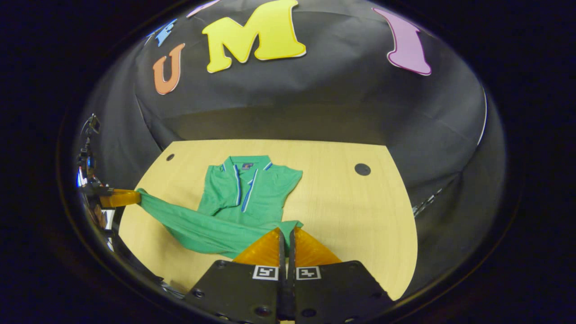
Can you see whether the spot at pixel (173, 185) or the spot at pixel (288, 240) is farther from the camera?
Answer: the spot at pixel (173, 185)
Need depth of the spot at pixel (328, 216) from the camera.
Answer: 0.320 m
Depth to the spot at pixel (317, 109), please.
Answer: 0.405 m
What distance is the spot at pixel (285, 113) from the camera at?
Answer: 0.438 m
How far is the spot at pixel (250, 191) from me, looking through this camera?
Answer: 0.382 m
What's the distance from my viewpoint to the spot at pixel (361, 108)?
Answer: 0.367 m
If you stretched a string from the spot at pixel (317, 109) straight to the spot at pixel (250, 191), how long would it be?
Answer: 0.336 m
